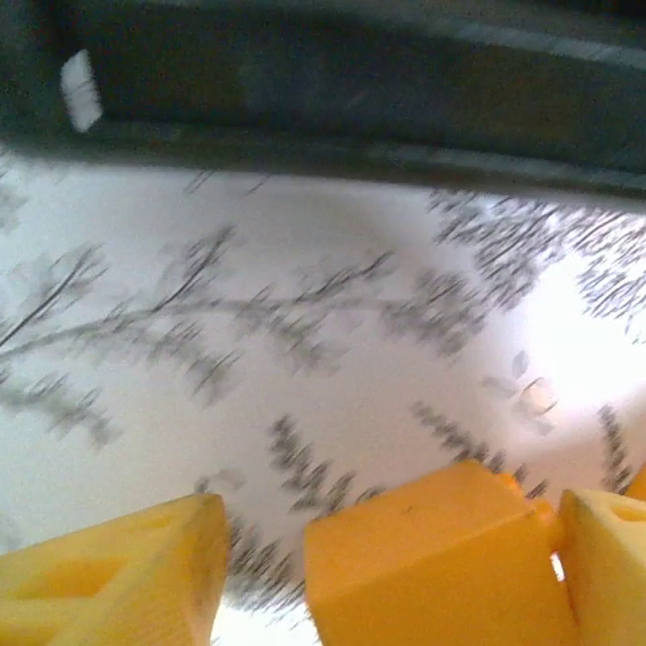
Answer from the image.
If the gripper's fingertips can travel only 1 in, is the black bin at 350,81 out of reach?
[1] Yes [2] No
Answer:
1
To place the black bin at 350,81 at the yellow brick at 446,578, would a person move it down or up in the picture?
[1] down [2] up
Answer:
1
To sit in the horizontal centre of the image, should the yellow brick at 446,578 move right or left?
[1] right [2] left
Answer:
2
